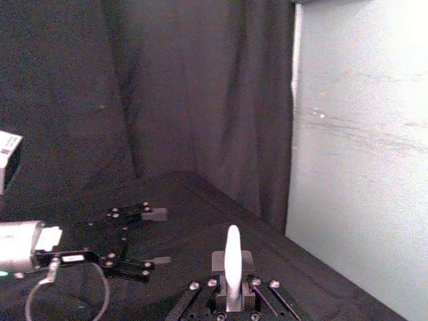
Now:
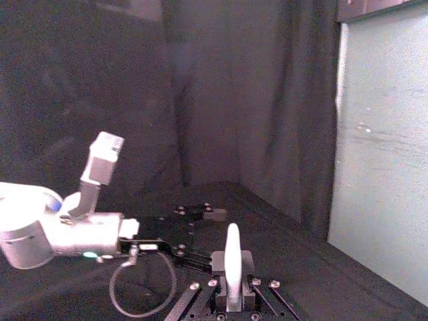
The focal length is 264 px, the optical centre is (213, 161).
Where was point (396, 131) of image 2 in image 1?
[348, 116]
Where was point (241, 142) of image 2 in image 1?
[196, 130]
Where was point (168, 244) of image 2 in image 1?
[96, 254]
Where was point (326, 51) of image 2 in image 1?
[280, 33]
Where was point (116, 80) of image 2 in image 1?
[47, 62]
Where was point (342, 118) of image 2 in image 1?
[297, 103]
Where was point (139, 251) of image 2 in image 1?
[62, 263]
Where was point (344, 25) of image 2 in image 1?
[298, 5]
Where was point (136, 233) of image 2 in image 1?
[57, 243]
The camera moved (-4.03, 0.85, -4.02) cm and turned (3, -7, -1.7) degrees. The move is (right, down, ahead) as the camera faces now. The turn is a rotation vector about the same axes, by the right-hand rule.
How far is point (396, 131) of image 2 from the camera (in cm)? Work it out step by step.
Match in image 1: (348, 116)
Lens distortion: small
Corrected for the turn = (348, 116) rotated by (-3, 7, 1.7) degrees = (392, 132)
Parallax in x = 392 - 396 = -4 px, too small to triangulate
Depth ~ 66.8 cm
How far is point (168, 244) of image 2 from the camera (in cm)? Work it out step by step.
Match in image 1: (96, 254)
Lens distortion: small
Corrected for the turn = (96, 254) rotated by (-3, 7, 1.7) degrees = (128, 262)
Parallax in x = 128 - 168 = -40 px
Pixels from centre = 128 - 213 = -85 px
Depth = (focal length * move right - pixels from centre * move ahead) / parallax = (264 * (-4.03) - (-85) * (-4.02)) / (-40) = (-1063.92 - 341.7) / (-40) = -1405.62 / (-40) = 35.1 cm
